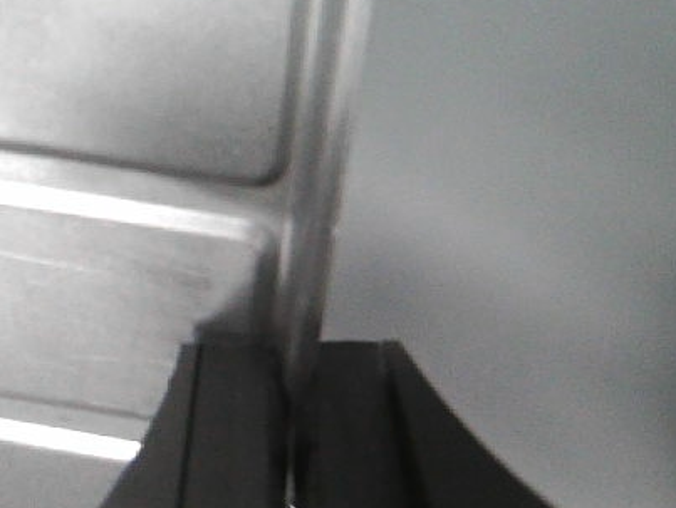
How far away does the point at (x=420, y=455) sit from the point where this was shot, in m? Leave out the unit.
0.084
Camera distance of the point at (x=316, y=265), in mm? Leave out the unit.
107
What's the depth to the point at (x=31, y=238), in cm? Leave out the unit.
11.1
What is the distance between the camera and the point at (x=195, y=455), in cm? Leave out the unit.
8.5
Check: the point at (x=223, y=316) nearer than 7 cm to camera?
No
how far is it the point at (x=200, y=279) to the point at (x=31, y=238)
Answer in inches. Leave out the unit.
1.0
